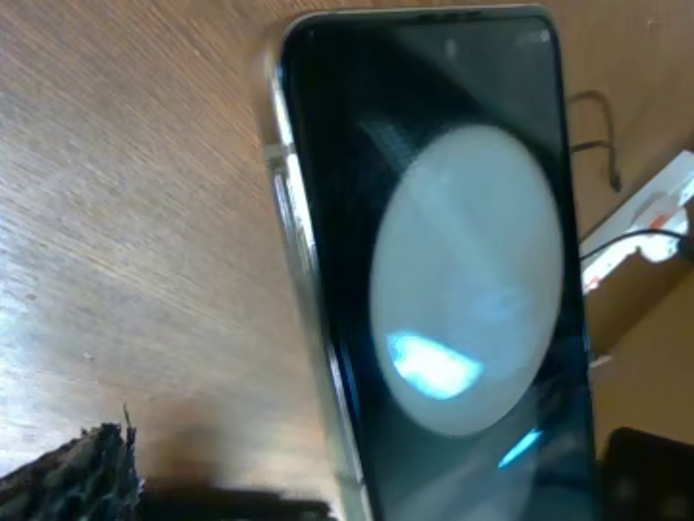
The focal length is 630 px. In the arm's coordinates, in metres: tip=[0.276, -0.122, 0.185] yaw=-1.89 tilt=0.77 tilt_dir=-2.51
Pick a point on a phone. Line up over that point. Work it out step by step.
Phone: pixel (418, 135)
Where the gripper would land: (406, 441)
Offset right in the image ≈ 0.023 m
Offset up in the image ≈ 0.033 m
Image right, in the arm's axes = (cos(yaw), sin(yaw)) = (cos(-1.89), sin(-1.89)) = (-0.314, -0.949)
Image up, in the arm's axes = (-sin(yaw), cos(yaw)) = (0.949, -0.314)
Move = offset right · image right + offset up · image up = 0.023 · (-0.314, -0.949) + 0.033 · (0.949, -0.314) = (0.024, -0.032) m
Goal = tip + move = (0.276, -0.122) + (0.024, -0.032) = (0.300, -0.154) m
Length of the move = √(0.024² + (-0.032)²) = 0.040 m
Already lined up (within 0.02 m)? 0.040 ≥ 0.02, so no
